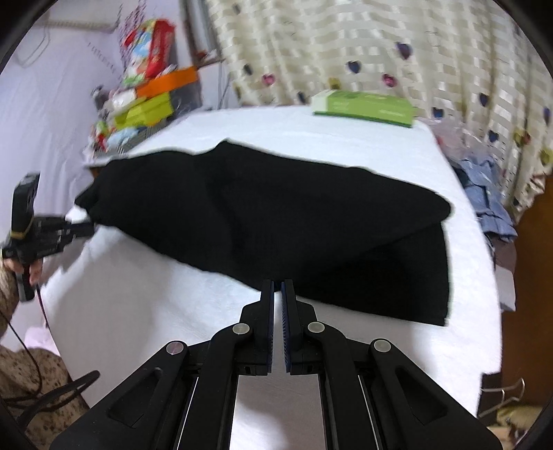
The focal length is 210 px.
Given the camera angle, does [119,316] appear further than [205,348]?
Yes

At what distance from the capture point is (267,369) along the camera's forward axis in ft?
0.211

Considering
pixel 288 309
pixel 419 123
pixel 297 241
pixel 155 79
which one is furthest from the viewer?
pixel 155 79

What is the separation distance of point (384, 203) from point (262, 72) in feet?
2.296

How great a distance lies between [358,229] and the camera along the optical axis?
0.163 m

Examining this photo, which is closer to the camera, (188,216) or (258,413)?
(258,413)

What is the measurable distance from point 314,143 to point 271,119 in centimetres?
18.8

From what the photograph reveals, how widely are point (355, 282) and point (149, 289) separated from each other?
176 mm

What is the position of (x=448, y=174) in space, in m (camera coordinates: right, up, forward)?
(0.257, 0.086, 0.228)

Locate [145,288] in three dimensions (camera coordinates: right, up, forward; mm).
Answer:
(-120, -52, 167)

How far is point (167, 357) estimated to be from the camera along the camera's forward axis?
5.7cm

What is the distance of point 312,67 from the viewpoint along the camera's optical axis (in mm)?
531

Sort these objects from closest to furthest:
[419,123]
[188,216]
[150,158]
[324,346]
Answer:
1. [324,346]
2. [188,216]
3. [150,158]
4. [419,123]

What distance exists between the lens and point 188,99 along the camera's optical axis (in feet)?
2.445

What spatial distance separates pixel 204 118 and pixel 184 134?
5.11 inches

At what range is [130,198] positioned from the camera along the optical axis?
0.232 metres

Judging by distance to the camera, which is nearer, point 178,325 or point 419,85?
point 178,325

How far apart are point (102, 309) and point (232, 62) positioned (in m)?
0.726

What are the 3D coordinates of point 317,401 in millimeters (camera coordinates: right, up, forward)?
(25, -99, 95)

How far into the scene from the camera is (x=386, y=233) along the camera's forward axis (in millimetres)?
158

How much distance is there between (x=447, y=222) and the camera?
0.170 metres

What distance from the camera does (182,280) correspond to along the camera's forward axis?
0.170 metres

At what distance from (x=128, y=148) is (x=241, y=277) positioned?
685mm
